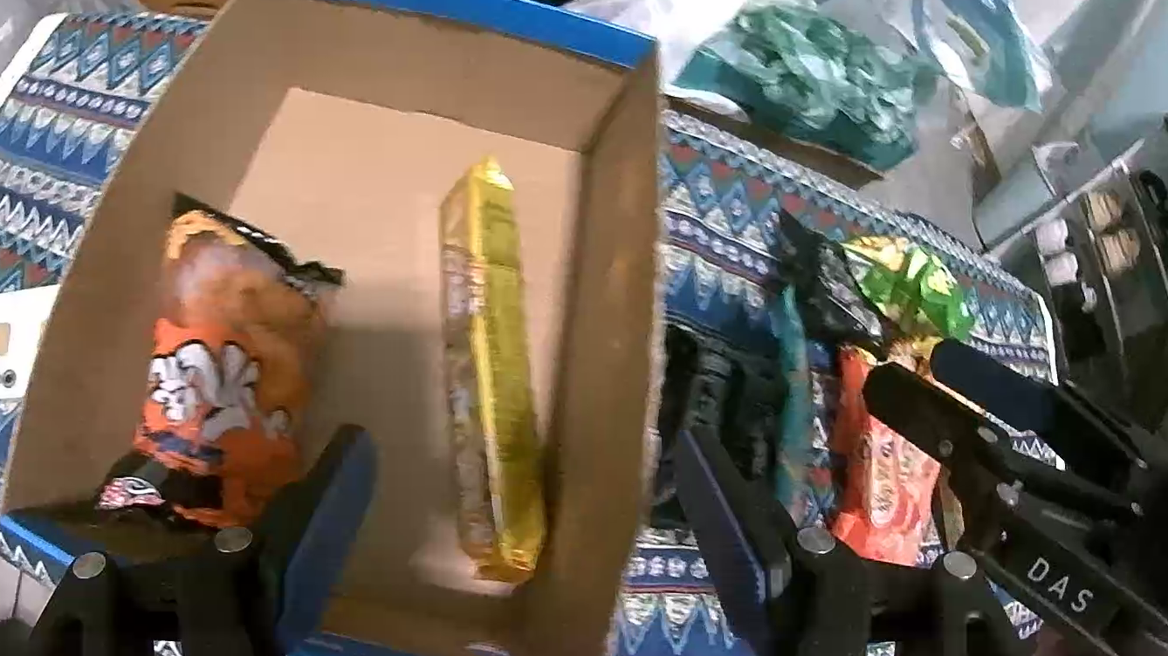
Which lies at a shorter distance from the camera: the long yellow packet seen at <495, 368> or the orange snack bag seen at <220, 377>? The orange snack bag.
Before the grasp: does the long yellow packet seen at <495, 368> fit within a 100 millimeters grip aperture? Yes.
